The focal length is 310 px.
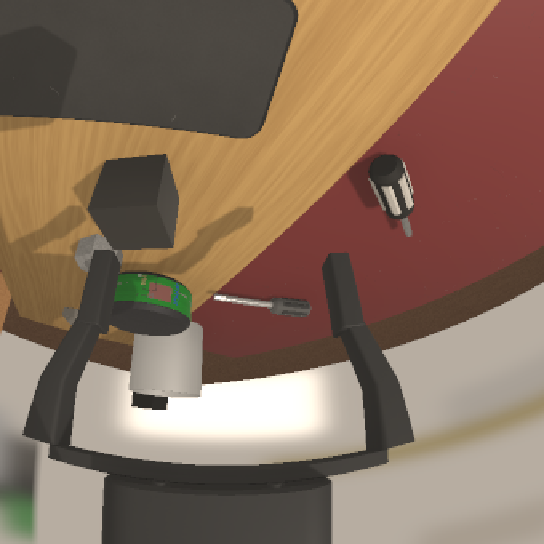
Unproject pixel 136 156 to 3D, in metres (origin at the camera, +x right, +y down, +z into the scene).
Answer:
(-0.069, -0.058, 0.138)

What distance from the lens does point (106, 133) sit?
0.122m

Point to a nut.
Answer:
(88, 247)

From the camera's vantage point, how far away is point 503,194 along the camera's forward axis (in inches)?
7.90

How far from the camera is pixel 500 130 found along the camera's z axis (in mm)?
143

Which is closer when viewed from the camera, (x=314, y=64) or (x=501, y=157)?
(x=314, y=64)

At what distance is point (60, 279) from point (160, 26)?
0.867 ft

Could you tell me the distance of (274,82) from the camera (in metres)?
0.104

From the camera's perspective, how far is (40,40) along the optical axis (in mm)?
67

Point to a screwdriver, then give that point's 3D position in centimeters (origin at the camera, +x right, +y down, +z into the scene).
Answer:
[276, 304], at (0.4, 3.2, 29.7)

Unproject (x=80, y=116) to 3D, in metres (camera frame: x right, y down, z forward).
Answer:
(-0.083, -0.066, 0.102)

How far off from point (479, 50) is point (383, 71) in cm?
5.7

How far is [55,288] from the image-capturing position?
27.2cm

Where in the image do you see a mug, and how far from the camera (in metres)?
(168, 364), 0.318 metres

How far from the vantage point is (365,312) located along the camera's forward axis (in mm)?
387

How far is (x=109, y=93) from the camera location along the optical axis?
9.6 cm

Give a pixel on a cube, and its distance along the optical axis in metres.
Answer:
(136,202), 0.123 metres

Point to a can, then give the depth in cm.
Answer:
[151,304], 23.0 cm

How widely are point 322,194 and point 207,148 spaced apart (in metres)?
0.076

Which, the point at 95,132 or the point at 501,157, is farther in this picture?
the point at 501,157

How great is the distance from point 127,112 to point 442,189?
199mm

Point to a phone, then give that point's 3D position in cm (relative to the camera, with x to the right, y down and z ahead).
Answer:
(128, 48), at (-5.0, -8.0, 8.1)
